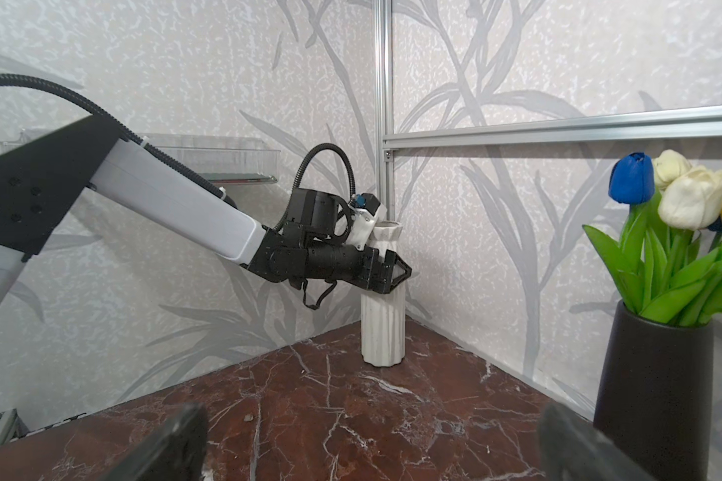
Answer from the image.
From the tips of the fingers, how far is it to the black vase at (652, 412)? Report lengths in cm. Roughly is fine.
36
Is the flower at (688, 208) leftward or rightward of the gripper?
right
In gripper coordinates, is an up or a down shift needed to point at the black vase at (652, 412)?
down
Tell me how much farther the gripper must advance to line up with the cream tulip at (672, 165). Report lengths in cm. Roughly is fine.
28
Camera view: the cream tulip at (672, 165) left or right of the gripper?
right
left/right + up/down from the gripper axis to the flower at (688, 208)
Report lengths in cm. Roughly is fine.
26 right; 2 down
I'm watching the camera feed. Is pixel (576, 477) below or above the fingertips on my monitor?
below
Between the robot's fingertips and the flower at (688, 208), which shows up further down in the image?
the robot's fingertips
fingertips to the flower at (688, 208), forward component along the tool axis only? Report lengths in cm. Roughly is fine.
18
